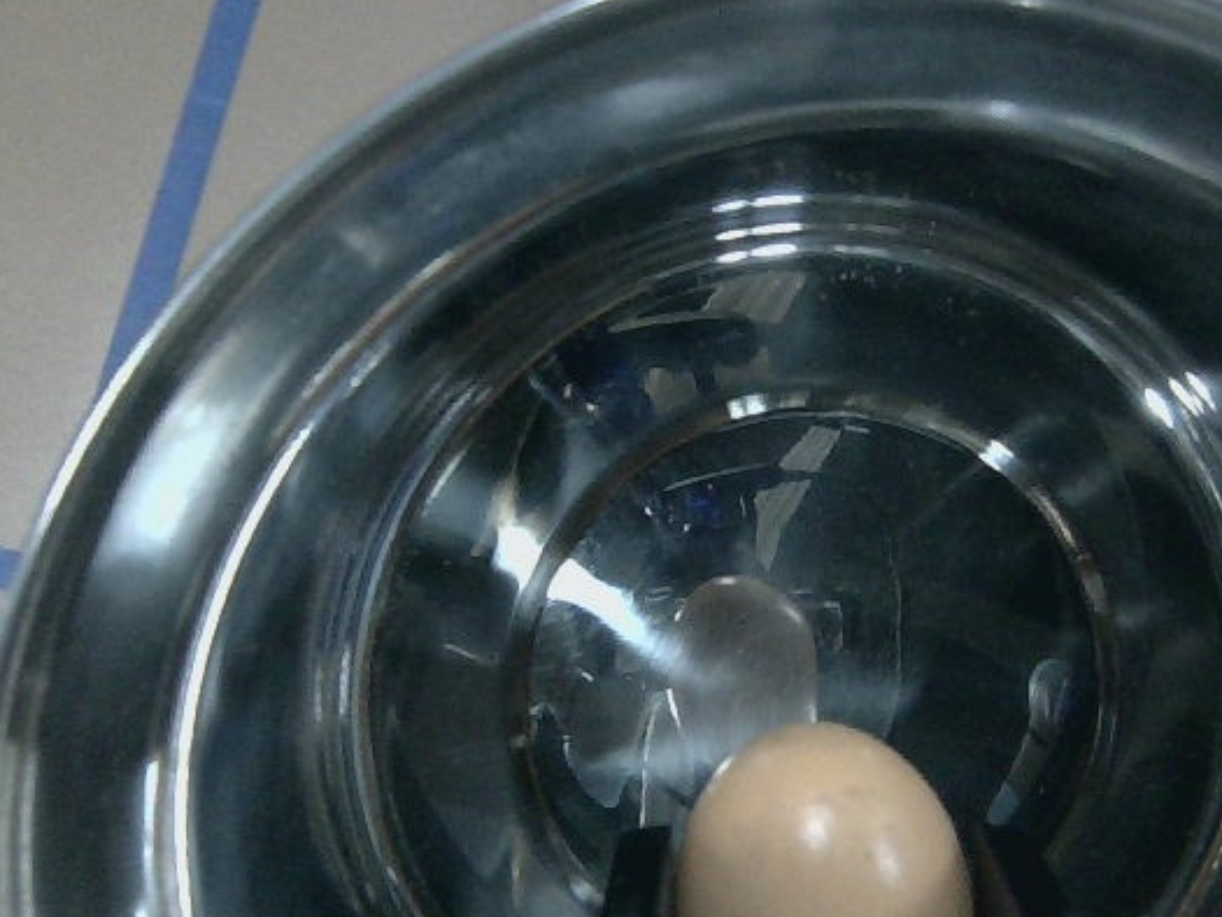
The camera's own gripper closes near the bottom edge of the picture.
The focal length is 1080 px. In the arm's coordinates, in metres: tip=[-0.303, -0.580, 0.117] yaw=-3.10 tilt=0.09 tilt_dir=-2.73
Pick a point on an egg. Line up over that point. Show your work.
Egg: pixel (820, 878)
Spot straight below the gripper: (820, 890)
Offset right in the picture ≈ -0.003 m
Offset up in the picture ≈ 0.009 m
Picture right, in the arm's axes = (cos(yaw), sin(yaw)) = (cos(-3.10), sin(-3.10)) = (-0.999, -0.042)
Picture up, in the arm's axes = (-sin(yaw), cos(yaw)) = (0.042, -0.999)
Move = offset right × picture right + offset up × picture up = -0.003 × (-0.999, -0.042) + 0.009 × (0.042, -0.999) = (0.003, -0.009) m
Target = tip + move = (-0.303, -0.580) + (0.003, -0.009) = (-0.300, -0.589) m
Length of the move = √(0.003² + (-0.009)²) = 0.009 m
Lined up before moving (within 0.02 m)? 0.009 < 0.02, so yes
